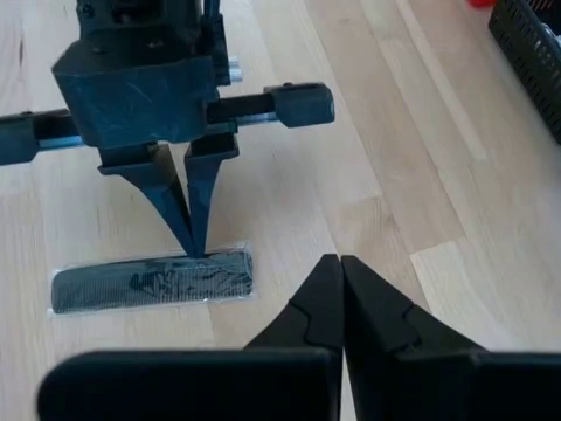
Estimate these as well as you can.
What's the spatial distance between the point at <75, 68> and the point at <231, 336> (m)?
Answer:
0.170 m
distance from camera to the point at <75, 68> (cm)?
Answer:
14.9 cm
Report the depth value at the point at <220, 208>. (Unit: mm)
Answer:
272 mm
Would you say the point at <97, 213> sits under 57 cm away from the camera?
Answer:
yes
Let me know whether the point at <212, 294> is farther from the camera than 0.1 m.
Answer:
yes
